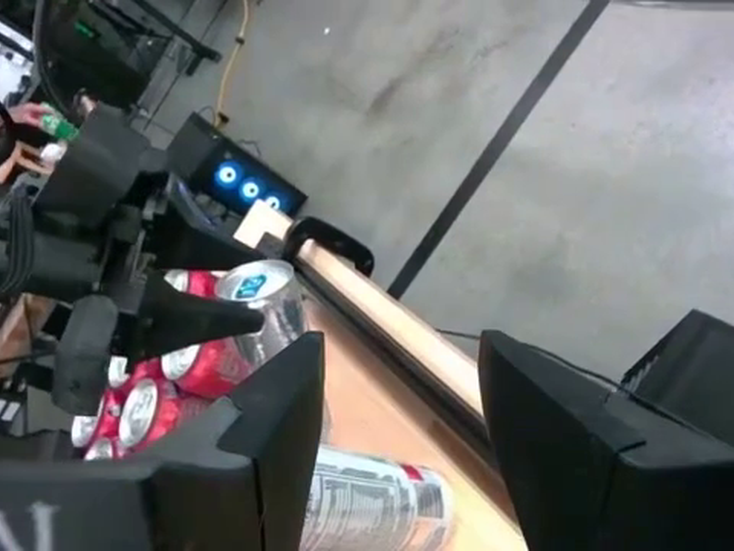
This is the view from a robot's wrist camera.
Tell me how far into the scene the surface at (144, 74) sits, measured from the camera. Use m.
It's 4.039 metres away.
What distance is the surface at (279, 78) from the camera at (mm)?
Close to 2936 millimetres.
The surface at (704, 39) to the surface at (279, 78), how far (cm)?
About 223.9 centimetres.
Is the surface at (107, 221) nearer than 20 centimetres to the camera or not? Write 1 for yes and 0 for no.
0
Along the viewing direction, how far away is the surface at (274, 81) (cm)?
296.1 centimetres or so.
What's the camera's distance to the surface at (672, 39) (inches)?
52.4 inches, roughly.
